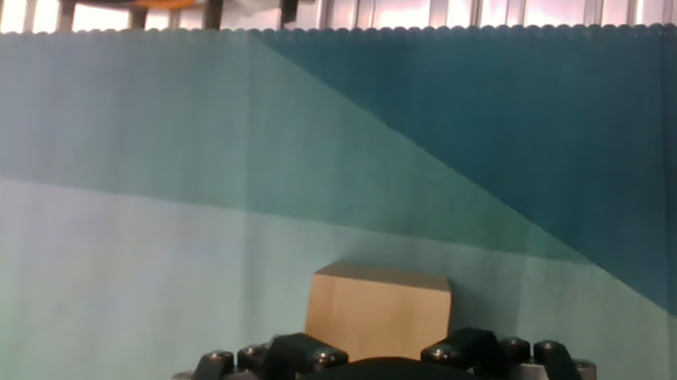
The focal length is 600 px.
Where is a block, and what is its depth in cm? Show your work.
Location: (378, 309)
Edges: (309, 306), (448, 326)
Span in pixels = √((448 - 309)² + (326 - 306)²) = 140 px
Real span ≈ 5.9 cm
Depth = focal length · real span / span in pixels = 600 · 5.9 / 140 = 25.3 cm
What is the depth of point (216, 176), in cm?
31.5
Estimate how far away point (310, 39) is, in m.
0.318
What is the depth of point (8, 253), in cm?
31.7
